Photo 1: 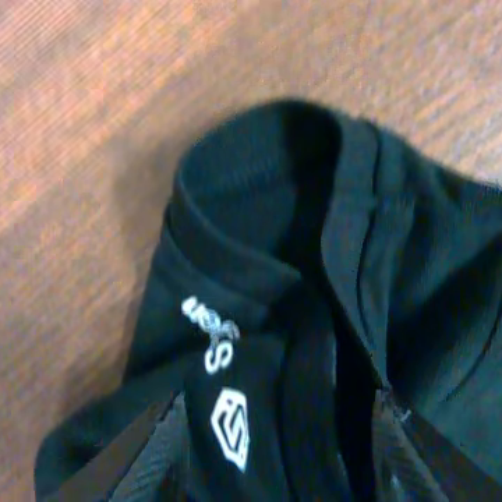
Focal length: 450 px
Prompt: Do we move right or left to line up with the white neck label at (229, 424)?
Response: Left

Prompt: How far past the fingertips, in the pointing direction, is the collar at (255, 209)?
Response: Around 6.3 cm

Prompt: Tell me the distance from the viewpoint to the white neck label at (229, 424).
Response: Around 12.9 cm

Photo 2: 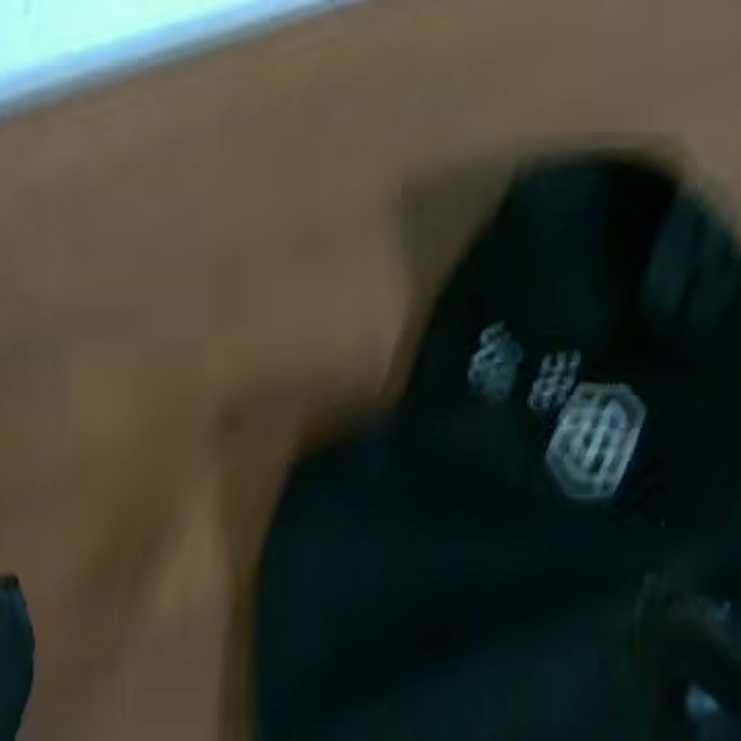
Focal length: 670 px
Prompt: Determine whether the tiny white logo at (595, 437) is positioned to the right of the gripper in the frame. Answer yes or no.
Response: Yes

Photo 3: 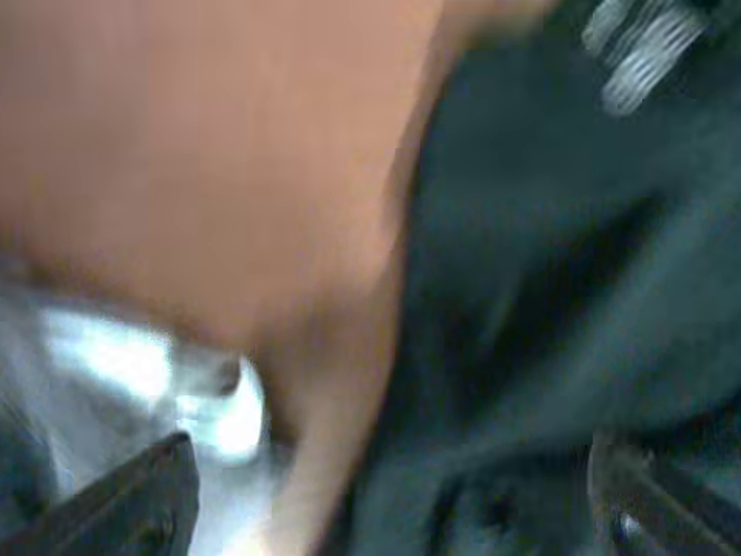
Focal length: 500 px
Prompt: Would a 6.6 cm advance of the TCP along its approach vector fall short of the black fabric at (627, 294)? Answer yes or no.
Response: Yes

